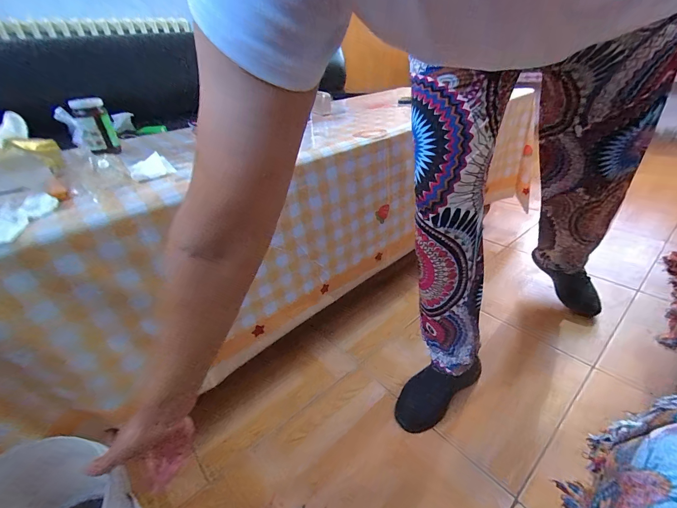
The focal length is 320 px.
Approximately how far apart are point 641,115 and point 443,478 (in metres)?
0.70

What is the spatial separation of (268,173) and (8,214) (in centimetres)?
40.1

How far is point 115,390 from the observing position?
535 mm

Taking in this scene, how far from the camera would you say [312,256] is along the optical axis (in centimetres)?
70.5

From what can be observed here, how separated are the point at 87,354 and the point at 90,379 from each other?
5.1 cm

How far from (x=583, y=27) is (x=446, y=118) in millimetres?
267

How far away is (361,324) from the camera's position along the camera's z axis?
0.93m

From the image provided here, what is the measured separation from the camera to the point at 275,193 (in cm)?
28.2

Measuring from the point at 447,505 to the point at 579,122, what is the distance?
0.70 metres

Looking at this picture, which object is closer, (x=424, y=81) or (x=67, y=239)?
(x=67, y=239)

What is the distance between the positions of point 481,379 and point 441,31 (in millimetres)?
739

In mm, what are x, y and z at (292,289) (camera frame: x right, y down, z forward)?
(-100, 77, 698)

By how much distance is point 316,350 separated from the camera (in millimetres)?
847

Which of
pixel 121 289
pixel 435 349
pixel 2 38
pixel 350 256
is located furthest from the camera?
pixel 2 38

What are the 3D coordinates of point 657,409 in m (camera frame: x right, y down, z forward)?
(0.371, 0.180, 0.373)

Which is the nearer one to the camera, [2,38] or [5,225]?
[5,225]

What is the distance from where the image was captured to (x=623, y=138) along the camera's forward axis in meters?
0.54

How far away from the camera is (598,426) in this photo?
2.065ft

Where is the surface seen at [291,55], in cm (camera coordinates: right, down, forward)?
(-3.0, -12.4, 20.1)

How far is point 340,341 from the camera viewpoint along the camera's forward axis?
873 mm

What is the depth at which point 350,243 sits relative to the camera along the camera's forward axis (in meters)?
0.77

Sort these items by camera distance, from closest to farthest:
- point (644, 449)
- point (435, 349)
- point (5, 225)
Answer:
1. point (644, 449)
2. point (5, 225)
3. point (435, 349)

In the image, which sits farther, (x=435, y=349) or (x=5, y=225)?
(x=435, y=349)
